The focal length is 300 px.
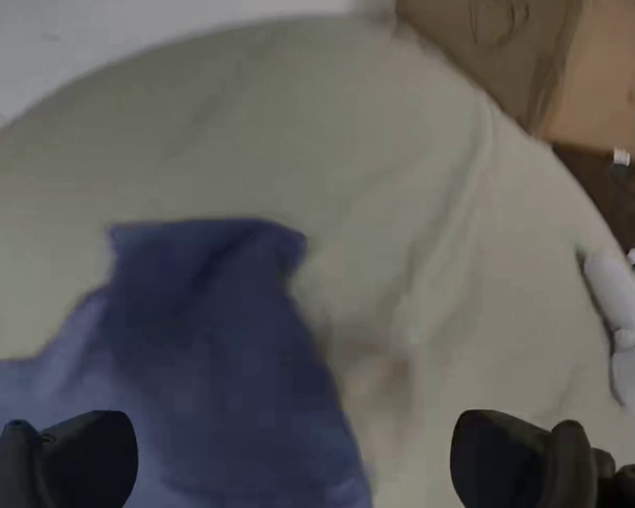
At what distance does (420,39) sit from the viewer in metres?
0.359

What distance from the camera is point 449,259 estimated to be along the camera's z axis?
0.534 feet

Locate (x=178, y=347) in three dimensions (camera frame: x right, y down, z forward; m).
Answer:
(-0.068, 0.045, 0.129)

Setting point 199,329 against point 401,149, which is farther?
point 401,149

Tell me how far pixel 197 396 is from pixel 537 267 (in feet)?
0.695

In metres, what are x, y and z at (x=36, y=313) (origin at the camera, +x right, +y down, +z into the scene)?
(-0.205, 0.039, 0.147)

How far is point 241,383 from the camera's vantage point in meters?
0.123

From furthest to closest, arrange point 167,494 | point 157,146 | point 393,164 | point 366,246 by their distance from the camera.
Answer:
point 157,146, point 393,164, point 366,246, point 167,494

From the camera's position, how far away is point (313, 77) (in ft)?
0.916

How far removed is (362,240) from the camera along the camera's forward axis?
17.0cm

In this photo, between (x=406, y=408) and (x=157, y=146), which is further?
(x=157, y=146)

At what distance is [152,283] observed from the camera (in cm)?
14.8

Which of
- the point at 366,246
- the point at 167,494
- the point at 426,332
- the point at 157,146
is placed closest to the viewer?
the point at 167,494

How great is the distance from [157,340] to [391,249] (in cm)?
13.6

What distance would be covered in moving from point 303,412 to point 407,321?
6.8 centimetres

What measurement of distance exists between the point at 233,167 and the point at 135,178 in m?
0.087

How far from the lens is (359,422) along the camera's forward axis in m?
0.119

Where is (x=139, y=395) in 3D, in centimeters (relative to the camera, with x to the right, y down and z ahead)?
(-8.6, 6.8, 11.5)

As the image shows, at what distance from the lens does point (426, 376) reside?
0.424 ft

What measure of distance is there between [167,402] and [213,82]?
1.055 feet

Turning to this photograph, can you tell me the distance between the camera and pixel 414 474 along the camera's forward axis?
0.105m

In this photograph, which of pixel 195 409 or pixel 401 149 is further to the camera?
pixel 401 149

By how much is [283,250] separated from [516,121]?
0.925 ft
